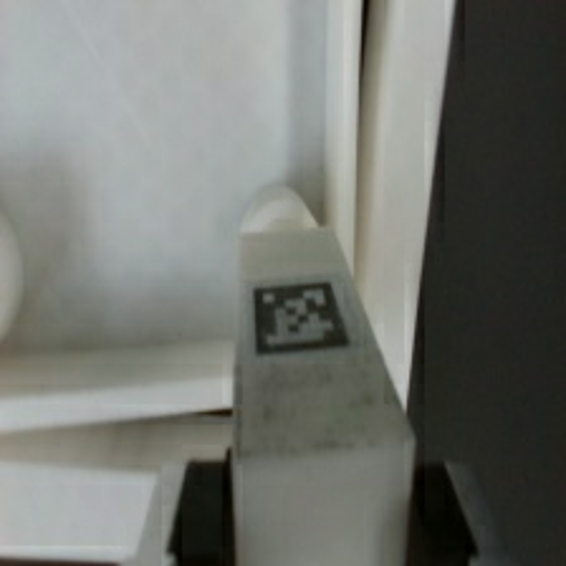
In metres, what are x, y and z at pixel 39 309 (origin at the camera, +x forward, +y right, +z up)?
(0.153, -0.095, -0.007)

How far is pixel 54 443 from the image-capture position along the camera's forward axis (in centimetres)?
14.1

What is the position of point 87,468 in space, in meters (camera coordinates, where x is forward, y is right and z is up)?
(0.140, -0.070, -0.037)

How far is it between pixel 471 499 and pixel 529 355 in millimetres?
132

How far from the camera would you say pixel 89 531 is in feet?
0.467

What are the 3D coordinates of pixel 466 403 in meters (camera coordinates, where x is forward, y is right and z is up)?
(0.184, 0.082, -0.032)

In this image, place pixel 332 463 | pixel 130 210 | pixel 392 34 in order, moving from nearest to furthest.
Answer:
pixel 332 463, pixel 392 34, pixel 130 210

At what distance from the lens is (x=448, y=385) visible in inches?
7.15

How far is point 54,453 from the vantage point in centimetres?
14.0

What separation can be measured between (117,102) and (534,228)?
0.580ft

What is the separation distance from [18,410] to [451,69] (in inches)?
7.00

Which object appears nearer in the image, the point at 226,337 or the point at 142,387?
the point at 142,387

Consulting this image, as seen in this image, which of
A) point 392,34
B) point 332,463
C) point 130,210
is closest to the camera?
point 332,463

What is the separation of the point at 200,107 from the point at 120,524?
3.57 inches

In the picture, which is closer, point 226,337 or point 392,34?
point 392,34

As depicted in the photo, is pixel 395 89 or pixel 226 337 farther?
pixel 226 337

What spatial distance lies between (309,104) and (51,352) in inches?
4.50

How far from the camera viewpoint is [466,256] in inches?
6.89

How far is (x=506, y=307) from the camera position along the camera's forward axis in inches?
7.11

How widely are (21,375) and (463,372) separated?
18.1 cm

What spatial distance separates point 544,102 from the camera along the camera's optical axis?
17.1 cm

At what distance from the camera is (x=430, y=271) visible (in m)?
0.174

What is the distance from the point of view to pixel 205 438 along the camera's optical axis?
150 mm
